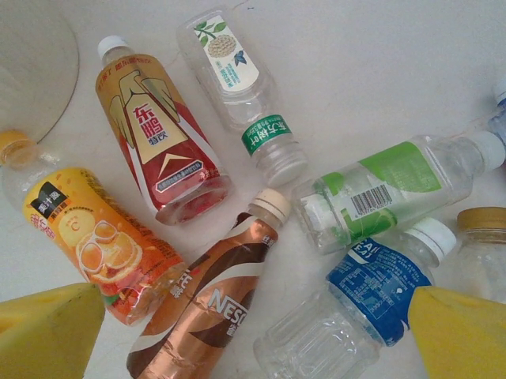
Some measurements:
On the horizontal axis of the image, the gripper is positioned relative to the blue-labelled bottle seen at (330,337) on the left.
To avoid the orange juice bottle seen at (116,253), the gripper should sidestep right.
The way the blue-labelled bottle seen at (330,337) must go, vertically in the frame, to land at the orange juice bottle seen at (116,253) is up.
